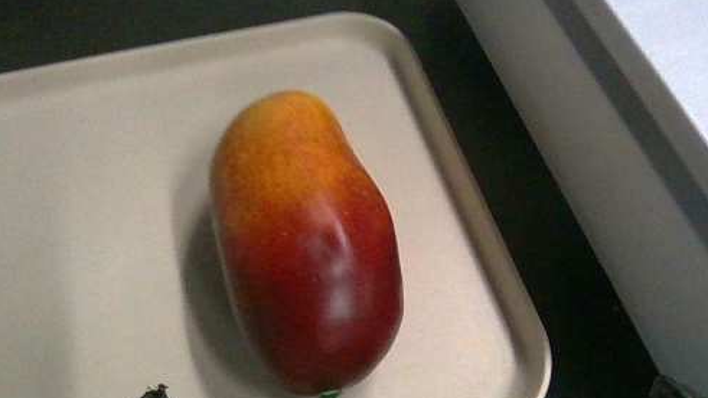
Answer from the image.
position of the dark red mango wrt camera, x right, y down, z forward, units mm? (-14, -10, 178)
